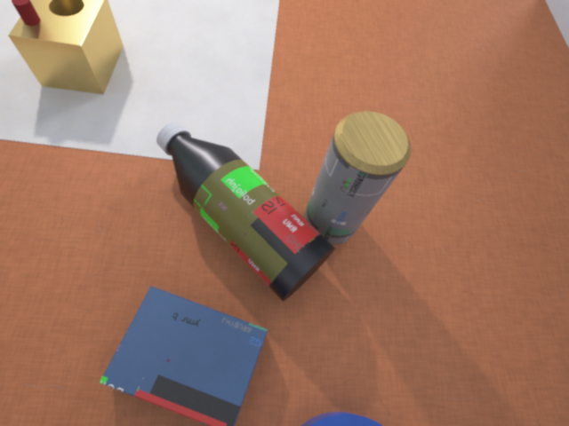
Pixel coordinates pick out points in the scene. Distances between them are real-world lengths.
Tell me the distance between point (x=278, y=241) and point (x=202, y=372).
109 millimeters
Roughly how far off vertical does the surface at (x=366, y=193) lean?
0°
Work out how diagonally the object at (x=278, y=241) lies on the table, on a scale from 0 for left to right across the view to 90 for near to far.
45°
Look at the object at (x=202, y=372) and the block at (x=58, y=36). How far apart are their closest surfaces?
239 millimeters
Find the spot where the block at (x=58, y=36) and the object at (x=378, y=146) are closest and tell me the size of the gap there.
260 millimeters
